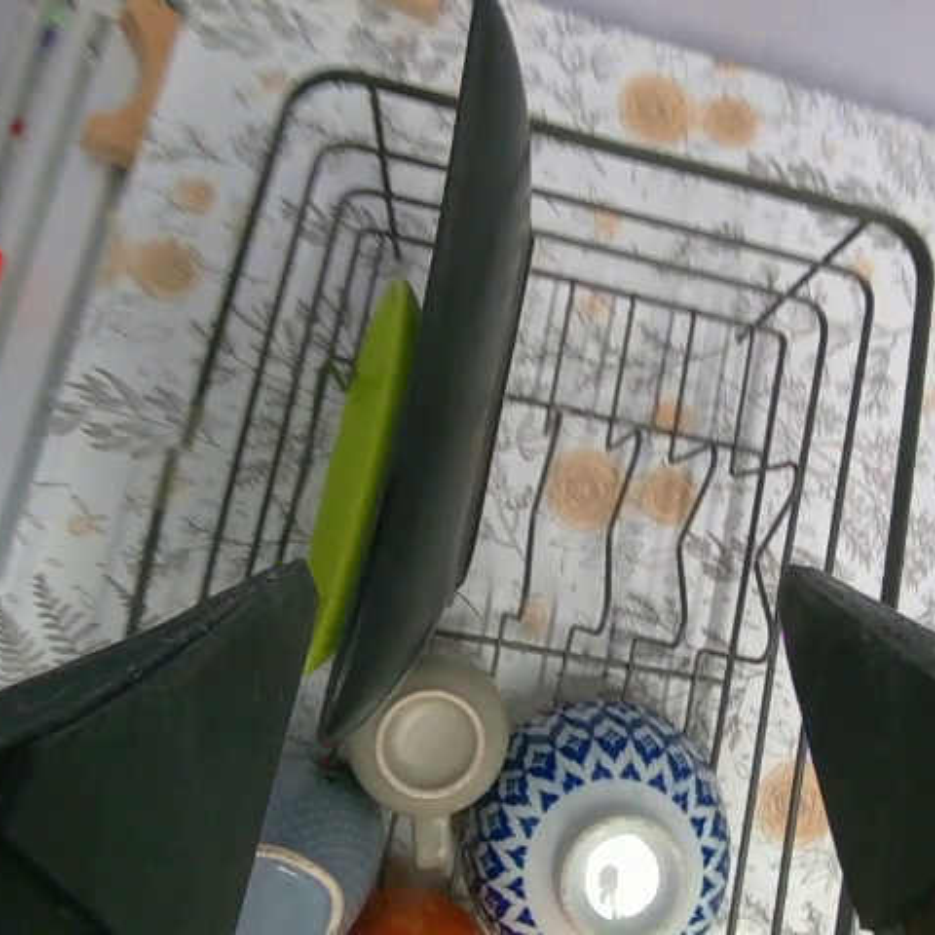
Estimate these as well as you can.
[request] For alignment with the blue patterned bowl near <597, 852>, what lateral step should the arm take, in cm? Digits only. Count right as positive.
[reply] +1.9
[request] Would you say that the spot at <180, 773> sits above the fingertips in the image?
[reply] no
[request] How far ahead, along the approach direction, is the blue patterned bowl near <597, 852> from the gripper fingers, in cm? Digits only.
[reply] 1.1
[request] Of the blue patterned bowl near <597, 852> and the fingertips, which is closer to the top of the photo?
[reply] the fingertips
